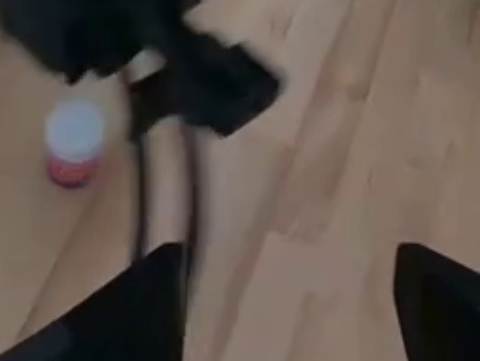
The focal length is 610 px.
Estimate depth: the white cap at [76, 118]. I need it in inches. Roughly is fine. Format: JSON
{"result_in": 16}
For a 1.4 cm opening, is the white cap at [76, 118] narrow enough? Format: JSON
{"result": false}
